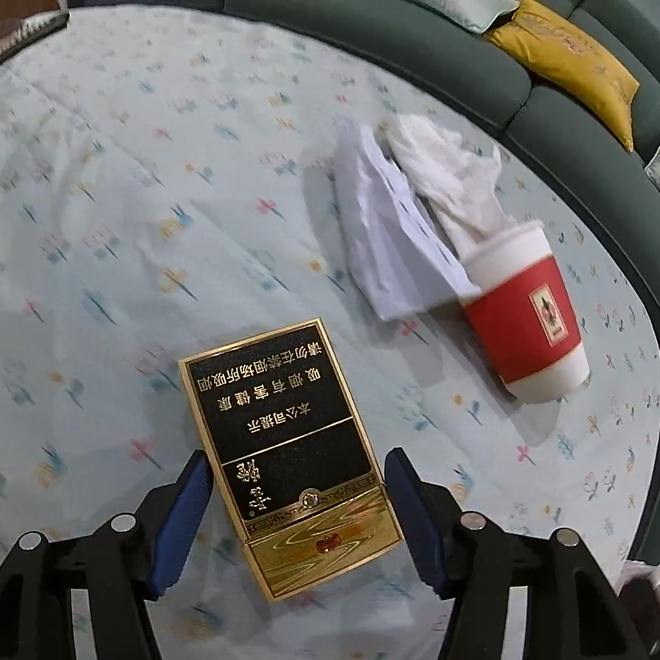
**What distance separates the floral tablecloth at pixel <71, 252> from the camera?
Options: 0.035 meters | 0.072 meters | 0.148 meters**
0.148 meters

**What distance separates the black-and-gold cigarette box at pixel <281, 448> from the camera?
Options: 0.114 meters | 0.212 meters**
0.114 meters

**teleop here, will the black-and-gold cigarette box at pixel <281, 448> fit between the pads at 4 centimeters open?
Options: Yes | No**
No

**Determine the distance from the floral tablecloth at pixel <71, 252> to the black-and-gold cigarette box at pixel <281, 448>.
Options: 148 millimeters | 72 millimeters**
148 millimeters

